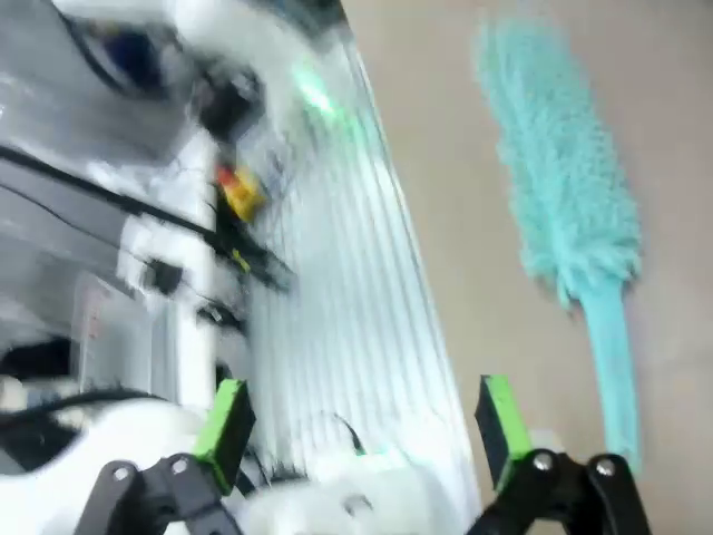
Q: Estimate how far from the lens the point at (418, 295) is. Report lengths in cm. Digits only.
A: 59.4
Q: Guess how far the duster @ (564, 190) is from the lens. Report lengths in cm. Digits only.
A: 31.3
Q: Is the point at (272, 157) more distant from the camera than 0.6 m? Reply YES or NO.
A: YES
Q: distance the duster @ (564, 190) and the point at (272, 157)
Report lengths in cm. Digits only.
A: 79.8
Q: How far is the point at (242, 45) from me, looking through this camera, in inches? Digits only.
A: 25.7
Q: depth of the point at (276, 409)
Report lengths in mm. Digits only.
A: 728
